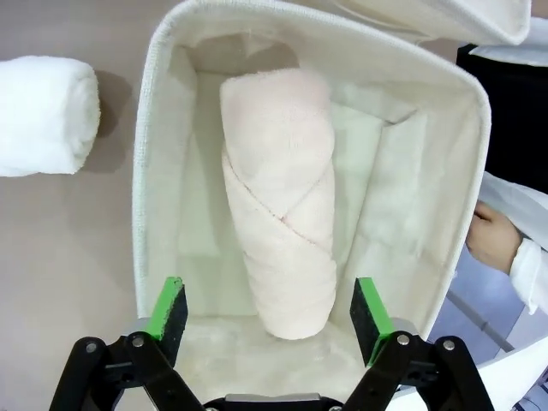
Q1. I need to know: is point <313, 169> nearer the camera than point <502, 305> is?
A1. Yes

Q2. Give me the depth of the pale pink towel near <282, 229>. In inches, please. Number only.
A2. 8.3

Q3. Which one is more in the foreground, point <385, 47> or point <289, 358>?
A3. point <385, 47>

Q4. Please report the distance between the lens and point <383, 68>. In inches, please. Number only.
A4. 7.2

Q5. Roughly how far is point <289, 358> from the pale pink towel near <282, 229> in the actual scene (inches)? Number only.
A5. 5.7

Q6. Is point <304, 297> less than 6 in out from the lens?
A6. No

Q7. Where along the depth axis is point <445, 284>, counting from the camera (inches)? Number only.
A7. 8.6

